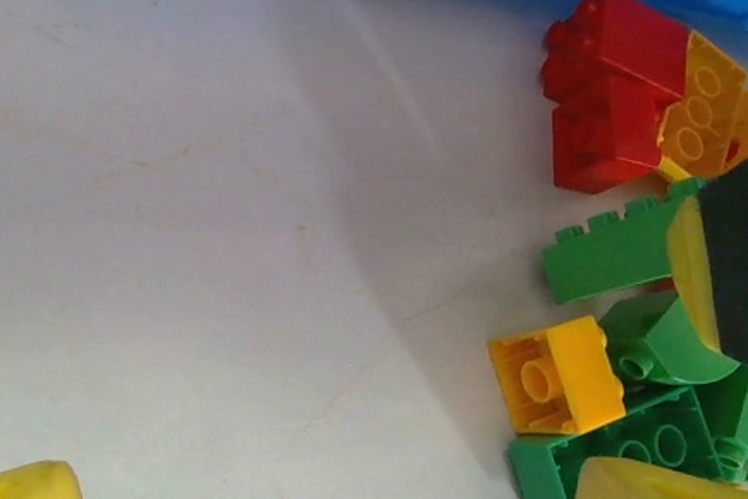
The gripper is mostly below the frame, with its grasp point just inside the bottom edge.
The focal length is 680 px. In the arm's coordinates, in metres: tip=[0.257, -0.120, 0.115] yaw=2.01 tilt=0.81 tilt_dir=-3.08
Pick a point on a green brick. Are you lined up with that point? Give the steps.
Green brick: pixel (619, 253)
Spot straight below the gripper: (192, 472)
Error right in the image ≈ 0.121 m
Error up in the image ≈ 0.062 m
Image right, in the arm's axes = (cos(yaw), sin(yaw)) = (cos(2.01), sin(2.01)) = (-0.425, 0.905)
Image up, in the arm's axes = (-sin(yaw), cos(yaw)) = (-0.905, -0.425)
Move = error right · image right + error up · image up = 0.121 · (-0.425, 0.905) + 0.062 · (-0.905, -0.425) = (-0.108, 0.083) m
Goal = tip + move = (0.257, -0.120) + (-0.108, 0.083) = (0.149, -0.037) m
Distance to move = √((-0.108)² + 0.083²) = 0.136 m
Lined up (within 0.02 m)? 0.136 ≥ 0.02, so no
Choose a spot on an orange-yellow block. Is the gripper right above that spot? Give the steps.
Orange-yellow block: pixel (559, 382)
Spot straight below the gripper: (192, 472)
Error right in the image ≈ 0.104 m
Error up in the image ≈ 0.025 m
Image right, in the arm's axes = (cos(yaw), sin(yaw)) = (cos(2.01), sin(2.01)) = (-0.425, 0.905)
Image up, in the arm's axes = (-sin(yaw), cos(yaw)) = (-0.905, -0.425)
Move = error right · image right + error up · image up = 0.104 · (-0.425, 0.905) + 0.025 · (-0.905, -0.425) = (-0.067, 0.083) m
Goal = tip + move = (0.257, -0.120) + (-0.067, 0.083) = (0.190, -0.037) m
Distance to move = √((-0.067)² + 0.083²) = 0.107 m
Lined up (within 0.02 m)? 0.107 ≥ 0.02, so no
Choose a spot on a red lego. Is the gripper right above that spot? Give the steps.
Red lego: pixel (616, 36)
Spot straight below the gripper: (192, 472)
Error right in the image ≈ 0.136 m
Error up in the image ≈ 0.145 m
Image right, in the arm's axes = (cos(yaw), sin(yaw)) = (cos(2.01), sin(2.01)) = (-0.425, 0.905)
Image up, in the arm's axes = (-sin(yaw), cos(yaw)) = (-0.905, -0.425)
Move = error right · image right + error up · image up = 0.136 · (-0.425, 0.905) + 0.145 · (-0.905, -0.425) = (-0.189, 0.061) m
Goal = tip + move = (0.257, -0.120) + (-0.189, 0.061) = (0.068, -0.059) m
Distance to move = √((-0.189)² + 0.061²) = 0.199 m
Lined up (within 0.02 m)? 0.199 ≥ 0.02, so no
